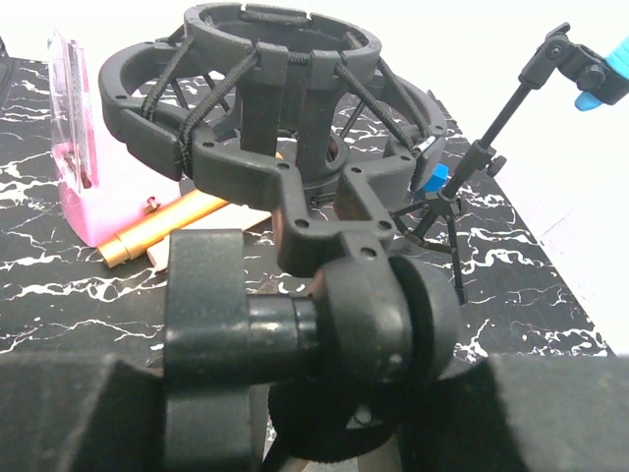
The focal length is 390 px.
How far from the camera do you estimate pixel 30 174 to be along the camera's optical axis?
42.5 cm

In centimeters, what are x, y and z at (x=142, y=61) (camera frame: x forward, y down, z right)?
(14.8, -6.9, -6.7)

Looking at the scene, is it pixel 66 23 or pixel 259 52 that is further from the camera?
pixel 66 23

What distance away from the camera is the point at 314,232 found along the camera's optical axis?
0.097 meters

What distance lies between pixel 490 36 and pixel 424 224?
1.325 feet

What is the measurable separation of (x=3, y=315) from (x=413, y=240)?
1.389 ft

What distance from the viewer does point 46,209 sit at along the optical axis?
40.2cm

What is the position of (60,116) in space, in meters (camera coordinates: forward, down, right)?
(0.338, -0.109, -0.226)

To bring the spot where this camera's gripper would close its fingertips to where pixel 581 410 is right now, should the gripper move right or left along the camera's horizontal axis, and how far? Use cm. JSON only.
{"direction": "right", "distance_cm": 2.3}

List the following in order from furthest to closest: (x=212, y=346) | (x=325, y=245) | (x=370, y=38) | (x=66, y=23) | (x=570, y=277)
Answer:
(x=570, y=277) → (x=66, y=23) → (x=370, y=38) → (x=325, y=245) → (x=212, y=346)

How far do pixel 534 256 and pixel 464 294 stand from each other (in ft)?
0.546

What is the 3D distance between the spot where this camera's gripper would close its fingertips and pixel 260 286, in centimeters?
26.7

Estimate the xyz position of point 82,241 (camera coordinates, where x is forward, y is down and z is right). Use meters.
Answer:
(0.390, 0.001, -0.238)

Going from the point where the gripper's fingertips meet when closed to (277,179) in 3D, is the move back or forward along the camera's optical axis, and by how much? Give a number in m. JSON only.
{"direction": "back", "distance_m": 0.036}

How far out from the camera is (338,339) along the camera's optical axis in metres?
0.062

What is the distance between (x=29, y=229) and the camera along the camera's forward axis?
0.384m

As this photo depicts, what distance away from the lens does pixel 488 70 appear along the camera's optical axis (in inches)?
25.52

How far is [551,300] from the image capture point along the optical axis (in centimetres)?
50.0

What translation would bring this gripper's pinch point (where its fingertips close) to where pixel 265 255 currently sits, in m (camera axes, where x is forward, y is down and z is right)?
(0.285, -0.003, -0.054)

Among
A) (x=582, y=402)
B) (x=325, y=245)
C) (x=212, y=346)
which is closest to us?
(x=582, y=402)

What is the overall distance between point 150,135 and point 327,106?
0.204 feet

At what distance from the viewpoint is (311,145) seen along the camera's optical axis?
15.1 centimetres

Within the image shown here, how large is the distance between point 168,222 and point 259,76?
302 millimetres

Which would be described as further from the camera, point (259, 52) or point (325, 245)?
point (259, 52)

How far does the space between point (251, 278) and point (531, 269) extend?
0.383 m

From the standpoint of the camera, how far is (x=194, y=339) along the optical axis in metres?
0.061

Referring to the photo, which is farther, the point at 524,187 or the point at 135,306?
the point at 524,187
